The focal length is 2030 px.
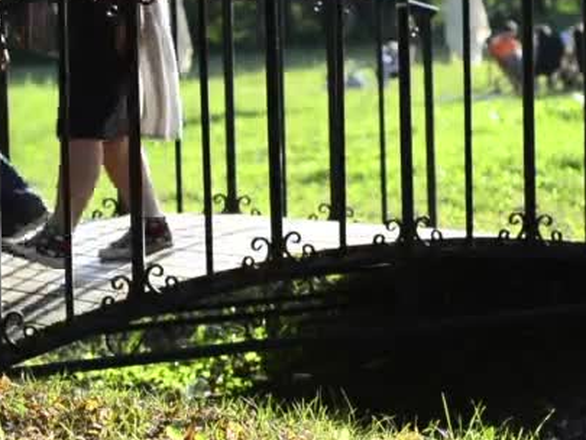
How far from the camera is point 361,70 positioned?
99.2ft

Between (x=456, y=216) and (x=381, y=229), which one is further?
(x=456, y=216)

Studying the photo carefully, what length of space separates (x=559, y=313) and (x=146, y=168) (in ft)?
5.14

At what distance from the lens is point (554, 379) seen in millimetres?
7417

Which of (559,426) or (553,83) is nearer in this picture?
(559,426)

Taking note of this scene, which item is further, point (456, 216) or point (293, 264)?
point (456, 216)

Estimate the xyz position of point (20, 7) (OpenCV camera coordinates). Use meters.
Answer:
(-0.86, -0.67, 6.43)

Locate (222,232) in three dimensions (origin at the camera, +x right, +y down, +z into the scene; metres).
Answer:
(-0.26, 0.05, 7.56)

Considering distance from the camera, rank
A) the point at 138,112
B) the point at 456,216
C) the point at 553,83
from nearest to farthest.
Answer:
the point at 138,112, the point at 456,216, the point at 553,83

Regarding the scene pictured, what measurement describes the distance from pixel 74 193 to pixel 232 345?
2.55ft

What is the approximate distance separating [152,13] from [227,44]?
147 centimetres

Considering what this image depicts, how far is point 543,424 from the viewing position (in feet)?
22.7

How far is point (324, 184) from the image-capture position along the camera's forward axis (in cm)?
1398

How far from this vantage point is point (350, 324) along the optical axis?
7965 millimetres

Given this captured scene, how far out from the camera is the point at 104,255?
711 centimetres

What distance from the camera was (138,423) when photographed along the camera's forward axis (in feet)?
17.4

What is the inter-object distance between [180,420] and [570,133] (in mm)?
11381

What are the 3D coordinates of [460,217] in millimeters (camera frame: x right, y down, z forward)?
(982, -13, 11845)

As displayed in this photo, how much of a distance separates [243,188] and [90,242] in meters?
6.66

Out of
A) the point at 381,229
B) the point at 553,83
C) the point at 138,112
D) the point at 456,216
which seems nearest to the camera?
the point at 138,112

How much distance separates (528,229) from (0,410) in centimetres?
235

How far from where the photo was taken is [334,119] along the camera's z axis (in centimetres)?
709

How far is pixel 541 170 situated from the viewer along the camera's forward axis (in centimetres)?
1347
